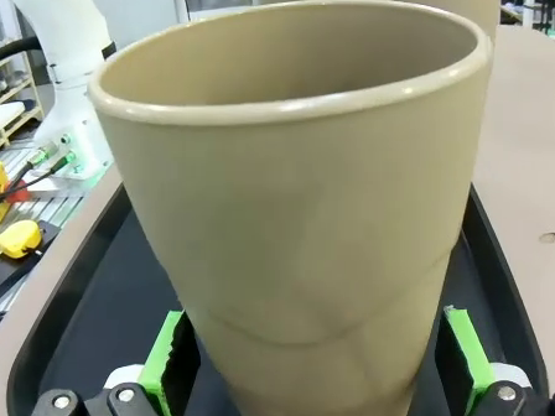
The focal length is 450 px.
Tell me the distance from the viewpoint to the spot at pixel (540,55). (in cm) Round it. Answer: 56
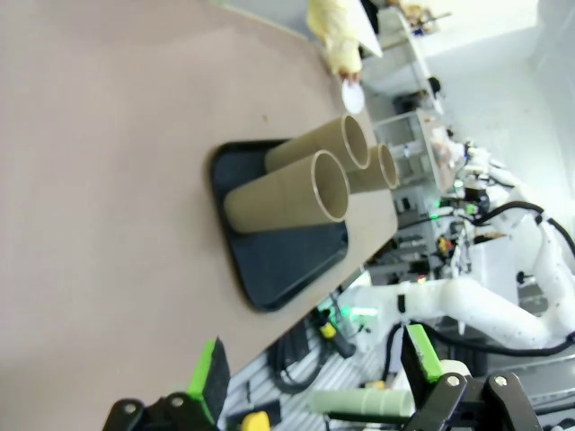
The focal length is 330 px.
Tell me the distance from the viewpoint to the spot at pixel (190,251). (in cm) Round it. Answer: 39
